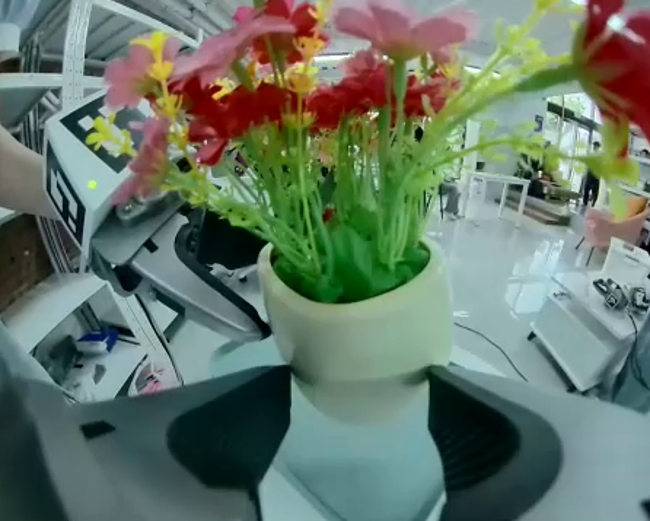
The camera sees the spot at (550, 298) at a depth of 0.81 metres.
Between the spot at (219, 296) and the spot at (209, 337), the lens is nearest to the spot at (219, 296).
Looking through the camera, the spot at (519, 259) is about 1.86 metres away.
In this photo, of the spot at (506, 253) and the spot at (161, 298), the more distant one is the spot at (506, 253).
